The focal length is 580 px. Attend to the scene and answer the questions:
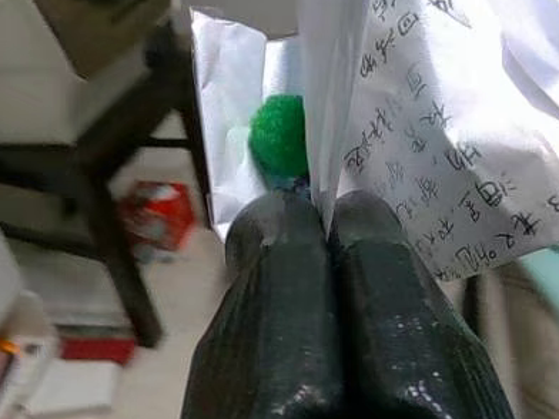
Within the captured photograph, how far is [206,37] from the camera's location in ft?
0.414

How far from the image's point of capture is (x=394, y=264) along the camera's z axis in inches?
2.78

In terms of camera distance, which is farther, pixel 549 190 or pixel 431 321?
pixel 549 190

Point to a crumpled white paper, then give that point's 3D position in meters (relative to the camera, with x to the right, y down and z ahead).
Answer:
[442, 128], at (0.028, -0.014, 0.102)

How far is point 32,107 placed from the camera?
34.29 inches

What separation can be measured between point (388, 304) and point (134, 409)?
106.7cm

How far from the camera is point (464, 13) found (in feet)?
0.348

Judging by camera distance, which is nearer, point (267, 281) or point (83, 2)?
point (267, 281)

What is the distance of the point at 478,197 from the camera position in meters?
0.103

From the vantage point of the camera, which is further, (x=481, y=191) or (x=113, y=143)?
(x=113, y=143)

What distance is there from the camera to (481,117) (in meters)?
0.101

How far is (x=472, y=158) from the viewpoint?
3.97 inches

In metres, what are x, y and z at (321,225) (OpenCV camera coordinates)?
(0.006, 0.002, 0.087)

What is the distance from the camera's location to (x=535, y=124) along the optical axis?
101 mm

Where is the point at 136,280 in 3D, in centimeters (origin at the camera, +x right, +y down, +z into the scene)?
(-25.8, 12.6, 104.6)

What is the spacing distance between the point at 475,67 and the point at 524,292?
0.543 meters

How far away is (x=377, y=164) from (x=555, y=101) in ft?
0.116
